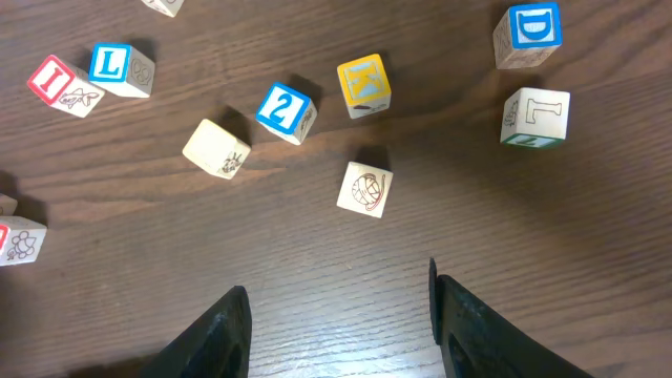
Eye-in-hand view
Which way should the camera pan to push the drawing-faced cube at pixel (122, 68) further from the centre of the view, right or left?
Right
If the pale-topped wooden cube at pixel (368, 182) stays put and the drawing-faced cube at pixel (122, 68) is nudged sideways toward it, is the drawing-faced cube at pixel (122, 68) nudged right or left?
Right
